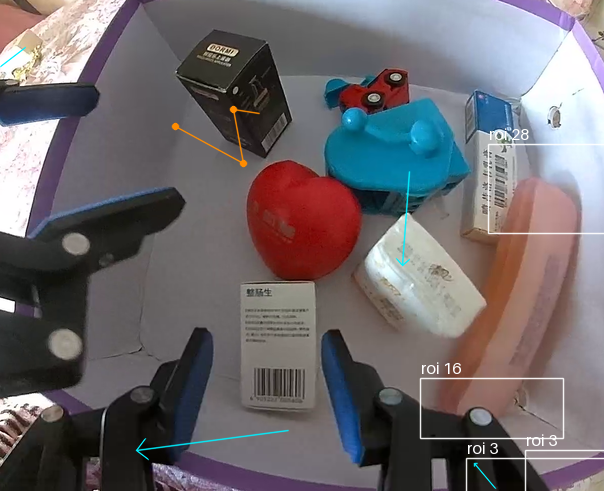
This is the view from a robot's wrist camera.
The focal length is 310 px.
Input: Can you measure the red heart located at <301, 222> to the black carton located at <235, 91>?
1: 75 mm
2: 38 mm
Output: 1: 75 mm
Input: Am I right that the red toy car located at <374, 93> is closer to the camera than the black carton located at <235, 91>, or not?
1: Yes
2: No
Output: 2: No
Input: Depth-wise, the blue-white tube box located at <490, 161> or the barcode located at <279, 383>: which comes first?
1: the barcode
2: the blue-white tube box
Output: 1: the barcode
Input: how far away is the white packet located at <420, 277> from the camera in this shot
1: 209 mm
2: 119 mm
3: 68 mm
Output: 2: 119 mm
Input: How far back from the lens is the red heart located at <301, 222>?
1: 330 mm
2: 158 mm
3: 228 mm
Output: 2: 158 mm
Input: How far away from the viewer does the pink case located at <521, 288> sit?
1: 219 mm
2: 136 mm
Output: 2: 136 mm
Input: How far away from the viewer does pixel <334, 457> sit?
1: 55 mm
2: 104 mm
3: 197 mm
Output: 2: 104 mm
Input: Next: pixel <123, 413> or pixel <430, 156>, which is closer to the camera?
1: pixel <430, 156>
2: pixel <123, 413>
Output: 2: pixel <123, 413>
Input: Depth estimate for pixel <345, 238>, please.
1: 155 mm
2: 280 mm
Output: 1: 155 mm
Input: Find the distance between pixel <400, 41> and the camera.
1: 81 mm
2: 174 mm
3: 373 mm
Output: 2: 174 mm
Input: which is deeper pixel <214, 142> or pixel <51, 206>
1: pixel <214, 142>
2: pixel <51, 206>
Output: 1: pixel <214, 142>
